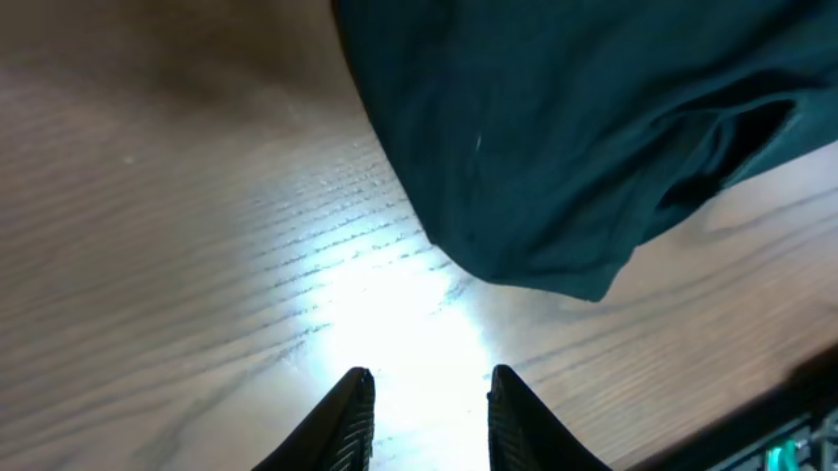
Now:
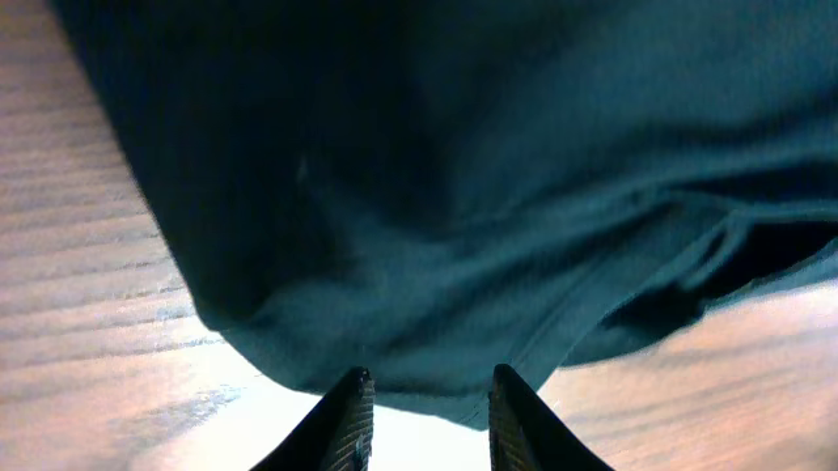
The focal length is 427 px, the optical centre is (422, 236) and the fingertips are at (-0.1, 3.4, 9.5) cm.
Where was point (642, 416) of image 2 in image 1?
[701, 286]
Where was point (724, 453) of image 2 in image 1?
[772, 309]
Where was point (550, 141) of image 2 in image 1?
[598, 103]
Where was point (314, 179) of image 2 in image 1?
[483, 150]
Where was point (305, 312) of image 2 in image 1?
[485, 234]
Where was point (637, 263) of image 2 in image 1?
[669, 162]
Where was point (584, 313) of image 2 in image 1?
[646, 201]
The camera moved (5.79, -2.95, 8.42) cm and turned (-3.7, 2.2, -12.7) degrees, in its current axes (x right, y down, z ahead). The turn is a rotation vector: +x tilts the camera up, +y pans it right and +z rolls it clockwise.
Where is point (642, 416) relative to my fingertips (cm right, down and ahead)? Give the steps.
Same point in image 1: (701, 286)
Lens distortion: small
Corrected for the turn = (701, 286) rotated by (3.7, -2.2, 12.7) degrees = (662, 314)
Shift in y = 314 − 416 = -102 px
Pixels from centre = 314 − 236 = 78 px
Depth = (focal length × move down − pixels from centre × move ahead) / shift = (427 × (-2.95) − 78 × 8.42) / (-102) = (-1259.65 − 656.76) / (-102) = -1916.41 / (-102) = 18.8 cm
Right of the camera ≈ 9.8 cm
Down from the camera ≈ 8.1 cm
Offset = (right, down, depth) − fingertips = (9.8, 8.1, 18.8) − (-0.1, 3.4, 9.5) = (9.9, 4.7, 9.3) cm
Between the fingers? no
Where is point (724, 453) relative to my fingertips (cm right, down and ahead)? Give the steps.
Same point in image 1: (772, 309)
Lens distortion: small
Corrected for the turn = (772, 309) rotated by (3.7, -2.2, 12.7) degrees = (721, 349)
Shift in y = 349 − 453 = -104 px
Pixels from centre = 349 − 236 = 113 px
Depth = (focal length × move down − pixels from centre × move ahead) / shift = (427 × (-2.95) − 113 × 8.42) / (-104) = (-1259.65 − 951.46) / (-104) = -2211.11 / (-104) = 21.3 cm
Right of the camera ≈ 15.3 cm
Down from the camera ≈ 11.1 cm
Offset = (right, down, depth) − fingertips = (15.3, 11.1, 21.3) − (-0.1, 3.4, 9.5) = (15.4, 7.7, 11.8) cm
Between the fingers? no
